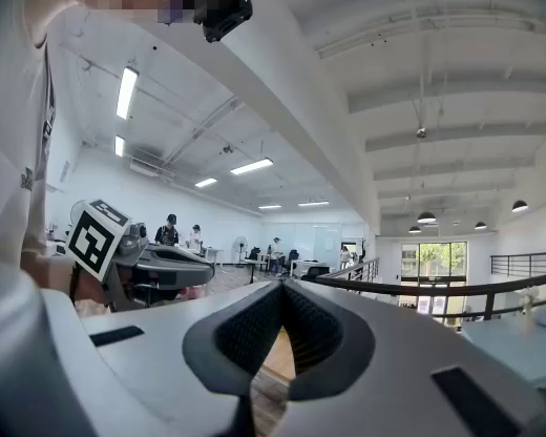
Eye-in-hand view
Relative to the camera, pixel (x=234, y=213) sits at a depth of 7.88 m.
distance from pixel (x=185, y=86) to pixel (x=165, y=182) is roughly 4.39 m
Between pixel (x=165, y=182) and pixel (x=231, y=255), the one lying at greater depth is pixel (x=231, y=255).
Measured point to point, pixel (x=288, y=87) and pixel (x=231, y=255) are 7.67 m apart.
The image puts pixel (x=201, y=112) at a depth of 2.76 m.
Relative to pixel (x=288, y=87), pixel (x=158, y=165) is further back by 4.01 m.
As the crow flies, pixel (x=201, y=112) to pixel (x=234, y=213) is 5.49 m.
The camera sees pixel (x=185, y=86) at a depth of 2.10 m.
